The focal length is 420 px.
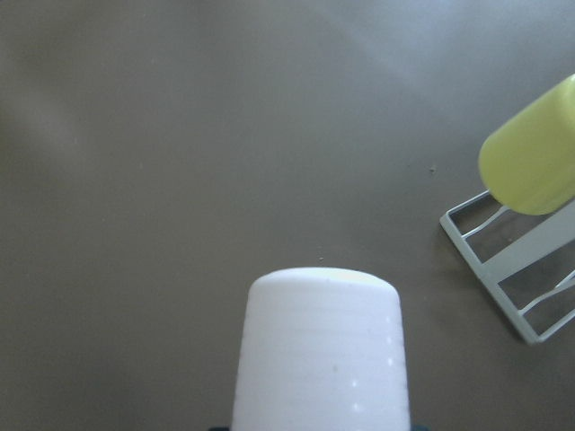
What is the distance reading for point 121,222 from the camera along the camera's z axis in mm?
372

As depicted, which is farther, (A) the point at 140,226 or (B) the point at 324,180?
(B) the point at 324,180

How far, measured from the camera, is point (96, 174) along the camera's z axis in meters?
0.391

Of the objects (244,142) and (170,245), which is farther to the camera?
(244,142)

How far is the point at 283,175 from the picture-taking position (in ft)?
1.333

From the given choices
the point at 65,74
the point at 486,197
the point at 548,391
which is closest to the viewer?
the point at 548,391

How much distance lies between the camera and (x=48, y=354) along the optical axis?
321 millimetres

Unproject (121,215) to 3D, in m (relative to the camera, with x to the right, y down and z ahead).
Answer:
(-0.149, -0.002, 0.375)

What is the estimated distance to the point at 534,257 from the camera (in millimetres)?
308

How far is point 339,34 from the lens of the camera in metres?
0.492

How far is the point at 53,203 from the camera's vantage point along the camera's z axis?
0.375 metres

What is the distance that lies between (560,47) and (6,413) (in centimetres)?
67.7

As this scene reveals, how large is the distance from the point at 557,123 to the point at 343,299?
216 mm

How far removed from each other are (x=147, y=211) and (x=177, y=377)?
14.7 cm

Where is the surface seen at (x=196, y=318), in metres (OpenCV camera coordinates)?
(-0.075, 0.082, 0.342)

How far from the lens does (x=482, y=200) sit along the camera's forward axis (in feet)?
1.338

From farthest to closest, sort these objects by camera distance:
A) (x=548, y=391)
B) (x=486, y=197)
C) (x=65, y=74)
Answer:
(x=65, y=74) > (x=486, y=197) > (x=548, y=391)

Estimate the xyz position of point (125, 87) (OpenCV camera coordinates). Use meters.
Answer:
(-0.170, -0.136, 0.436)

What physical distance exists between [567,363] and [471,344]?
8.3 cm

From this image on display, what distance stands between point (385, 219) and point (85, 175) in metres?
0.284

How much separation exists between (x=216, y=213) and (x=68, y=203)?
132 mm

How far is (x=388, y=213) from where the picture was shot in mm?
397

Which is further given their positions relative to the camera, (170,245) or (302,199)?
(302,199)
